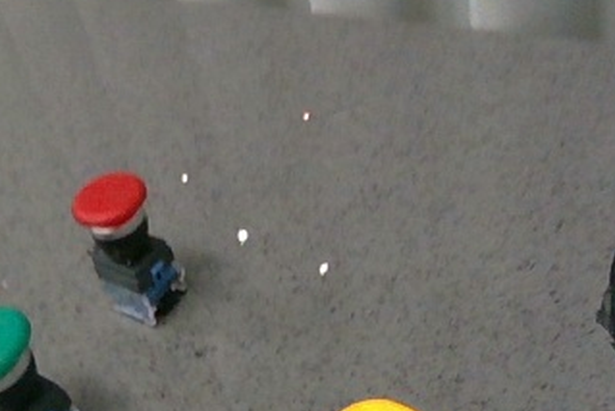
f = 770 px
### From the camera's viewpoint, would 'go left of the green cap located at (6, 340)' be a good hint for finding the red-capped button located at (105, 205)?
no

### From the camera's view, which way should the red-capped button located at (105, 205) be slid if it is meant to get closer to the green cap located at (6, 340) sideways: right or left?
left

### If the photo were read like a map with north at the top, which of the green cap located at (6, 340) or the red-capped button located at (105, 205) would be further north?
the red-capped button

